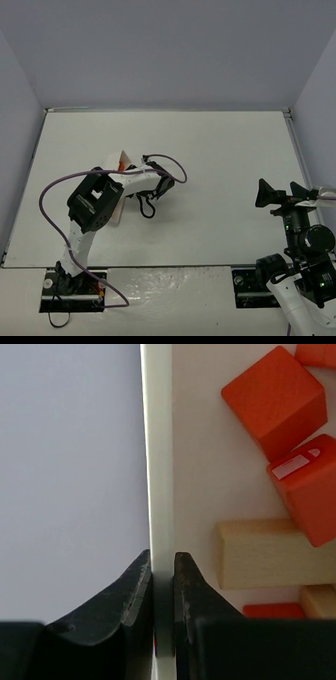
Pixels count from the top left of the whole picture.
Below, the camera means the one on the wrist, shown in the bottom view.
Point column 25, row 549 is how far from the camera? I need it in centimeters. 51.3 centimeters
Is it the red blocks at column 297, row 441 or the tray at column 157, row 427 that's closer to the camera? The tray
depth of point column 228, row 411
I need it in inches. 6.6 inches
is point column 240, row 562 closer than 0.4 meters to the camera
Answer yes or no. Yes
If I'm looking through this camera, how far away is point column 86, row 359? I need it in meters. 0.485 meters
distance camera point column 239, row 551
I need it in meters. 0.175 meters
